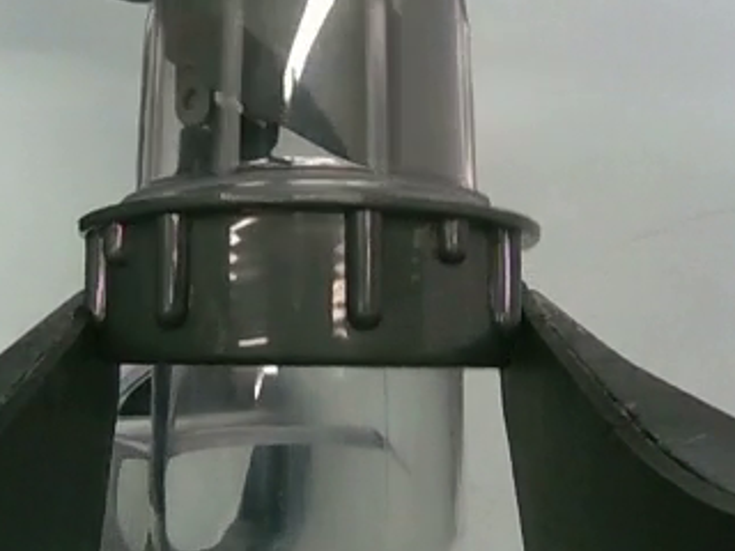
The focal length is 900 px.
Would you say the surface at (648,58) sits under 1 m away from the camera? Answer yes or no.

yes

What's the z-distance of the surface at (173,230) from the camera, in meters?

0.123 m

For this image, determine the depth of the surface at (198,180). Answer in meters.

0.127 m

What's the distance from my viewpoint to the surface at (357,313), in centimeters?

12.0 cm

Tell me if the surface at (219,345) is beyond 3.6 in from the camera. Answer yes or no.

yes

